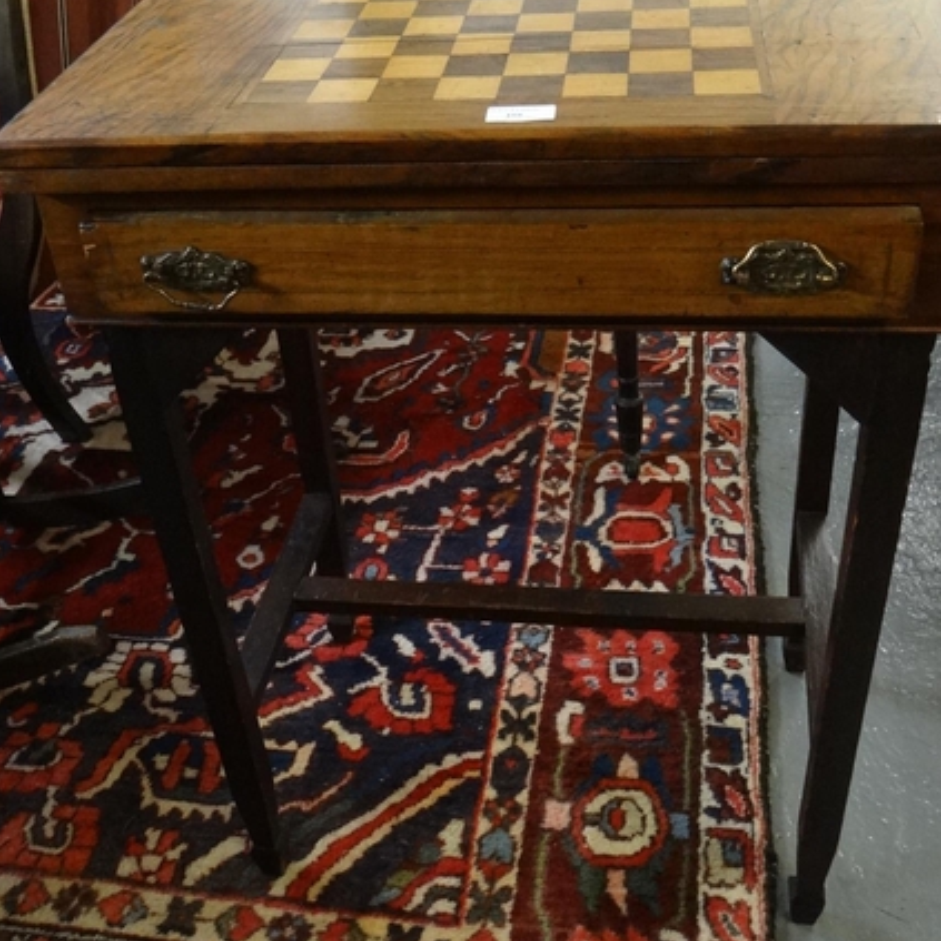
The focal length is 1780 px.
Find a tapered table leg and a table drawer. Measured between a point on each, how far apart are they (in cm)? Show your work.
Tapered table leg: at (857, 603), depth ~ 133.5 cm
Table drawer: at (510, 265), depth ~ 119.1 cm
Difference in the image plane ~ 35.3 cm
Depth difference = 133.5 - 119.1 = 14.4 cm
Total distance = sqrt(difference in the image plane**2 + depth difference**2) = sqrt(35.3**2 + 14.4**2) = 38.1 cm
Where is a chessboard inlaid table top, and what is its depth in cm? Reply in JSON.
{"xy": [550, 52], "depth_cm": 126.0}
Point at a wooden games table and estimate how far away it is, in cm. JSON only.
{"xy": [566, 212], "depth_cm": 116.9}
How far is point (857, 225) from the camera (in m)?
1.141
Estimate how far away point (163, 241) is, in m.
1.213
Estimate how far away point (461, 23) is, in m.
1.332
